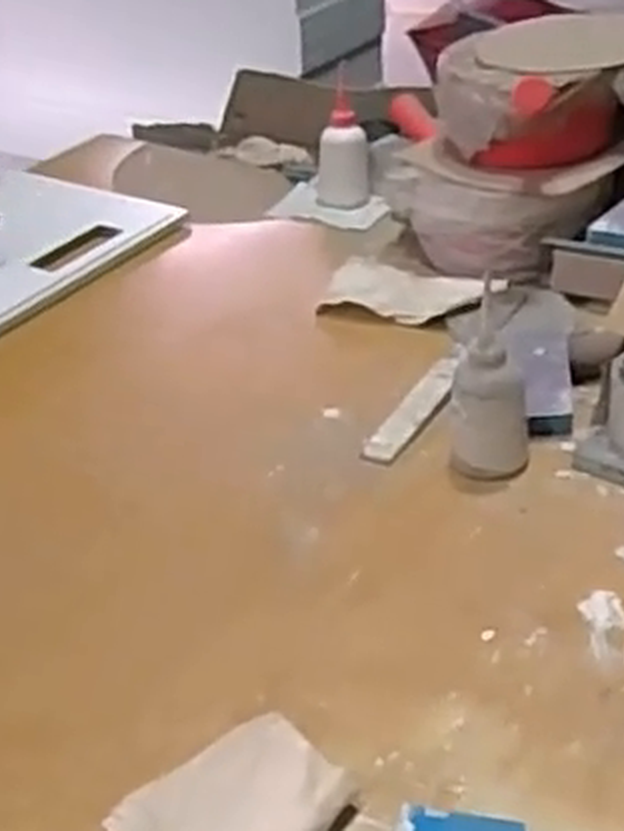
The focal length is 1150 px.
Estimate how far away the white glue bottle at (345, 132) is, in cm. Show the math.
Edge pixels: (342, 70), (342, 209)
True span ≈ 17.7 cm
Span in the image = 209 - 70 = 139 px
Distance from the camera = focal length × true span / span in the image = 1150 × 17.7 / 139 = 146.4 cm
